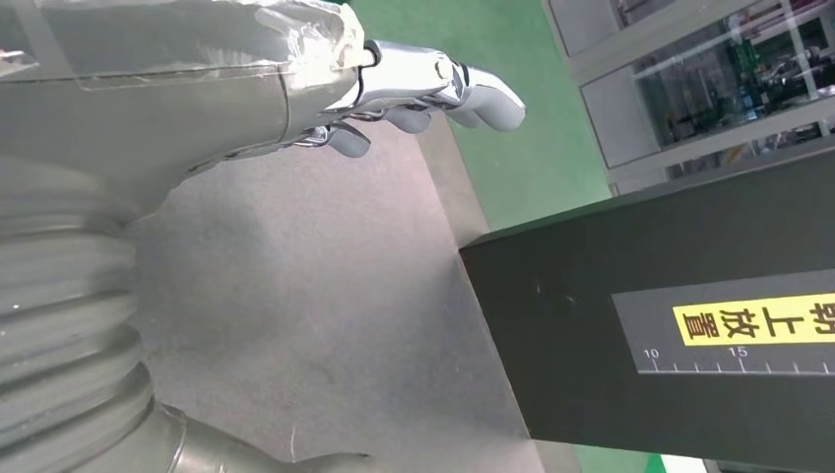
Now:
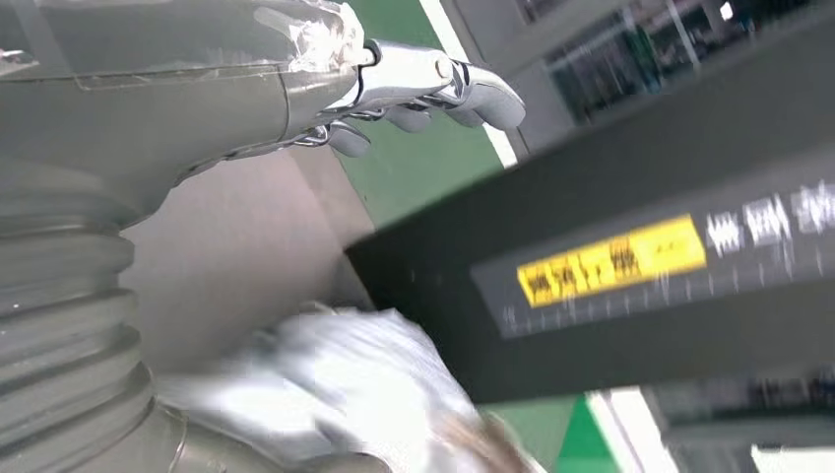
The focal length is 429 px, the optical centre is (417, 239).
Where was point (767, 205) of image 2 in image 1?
out of view
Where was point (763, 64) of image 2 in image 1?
out of view
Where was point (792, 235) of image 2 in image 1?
out of view
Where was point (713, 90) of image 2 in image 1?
out of view
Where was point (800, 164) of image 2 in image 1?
out of view
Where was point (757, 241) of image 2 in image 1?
out of view
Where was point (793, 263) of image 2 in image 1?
out of view
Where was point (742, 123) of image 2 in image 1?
out of view
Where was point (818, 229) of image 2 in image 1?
out of view
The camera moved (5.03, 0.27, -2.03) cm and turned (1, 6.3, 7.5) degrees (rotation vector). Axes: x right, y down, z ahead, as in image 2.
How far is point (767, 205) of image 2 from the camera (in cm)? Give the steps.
Match in image 1: out of view, so can't triangulate
Estimated depth ~ 17.1 cm
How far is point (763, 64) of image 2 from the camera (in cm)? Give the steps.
Match in image 1: out of view, so can't triangulate
Estimated depth ~ 15.8 cm
